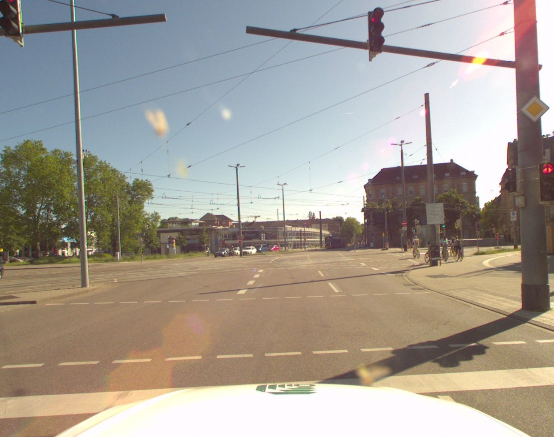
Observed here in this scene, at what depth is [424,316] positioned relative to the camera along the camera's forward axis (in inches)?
296

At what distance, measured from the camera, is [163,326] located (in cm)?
708

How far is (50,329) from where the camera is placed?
7075 mm

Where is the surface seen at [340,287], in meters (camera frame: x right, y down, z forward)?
(2.38, 2.53, 13.31)

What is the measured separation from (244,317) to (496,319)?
5109 millimetres

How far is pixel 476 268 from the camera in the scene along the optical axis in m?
17.5

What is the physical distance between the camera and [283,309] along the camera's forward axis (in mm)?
8798

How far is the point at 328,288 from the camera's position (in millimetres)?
12973

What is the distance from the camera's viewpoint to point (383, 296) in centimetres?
1066

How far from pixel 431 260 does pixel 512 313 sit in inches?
587

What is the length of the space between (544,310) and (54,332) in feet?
32.5

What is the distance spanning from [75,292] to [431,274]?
47.6 ft

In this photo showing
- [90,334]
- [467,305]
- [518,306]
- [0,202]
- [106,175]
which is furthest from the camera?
[106,175]

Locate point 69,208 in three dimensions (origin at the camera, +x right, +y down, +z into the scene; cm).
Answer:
(-3780, -164, 6733)

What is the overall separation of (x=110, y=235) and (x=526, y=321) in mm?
78706

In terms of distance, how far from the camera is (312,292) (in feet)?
38.7

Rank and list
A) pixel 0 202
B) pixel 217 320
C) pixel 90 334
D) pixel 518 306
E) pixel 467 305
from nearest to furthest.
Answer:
pixel 90 334
pixel 217 320
pixel 518 306
pixel 467 305
pixel 0 202

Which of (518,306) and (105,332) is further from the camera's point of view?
(518,306)

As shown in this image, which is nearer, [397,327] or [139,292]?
[397,327]

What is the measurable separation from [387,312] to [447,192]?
77387 millimetres

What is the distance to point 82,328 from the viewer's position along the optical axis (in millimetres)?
7097

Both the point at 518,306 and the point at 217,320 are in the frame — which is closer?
the point at 217,320

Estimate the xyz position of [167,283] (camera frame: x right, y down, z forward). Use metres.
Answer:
(-4.80, 2.86, 16.02)
